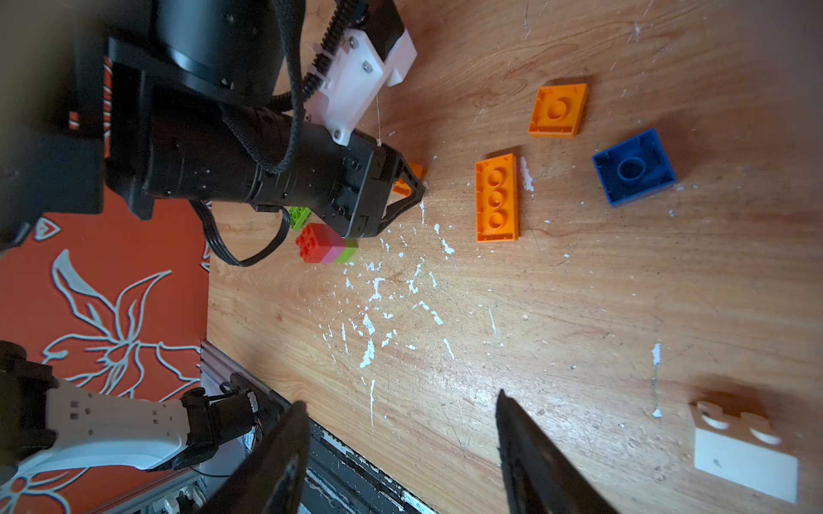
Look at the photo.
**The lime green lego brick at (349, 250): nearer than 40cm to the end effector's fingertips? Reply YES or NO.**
YES.

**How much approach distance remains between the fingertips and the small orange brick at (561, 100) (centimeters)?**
16.9cm.

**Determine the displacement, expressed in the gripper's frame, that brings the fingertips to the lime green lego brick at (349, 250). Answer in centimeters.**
6.8cm to the left, then 7.0cm down, then 25.3cm forward.

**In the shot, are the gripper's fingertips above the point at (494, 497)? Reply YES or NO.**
YES.

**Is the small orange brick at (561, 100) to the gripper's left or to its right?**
Right.

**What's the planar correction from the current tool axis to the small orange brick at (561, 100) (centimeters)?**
11.3cm to the right, then 8.5cm up.

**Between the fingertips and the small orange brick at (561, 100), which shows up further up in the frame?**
The small orange brick at (561, 100).

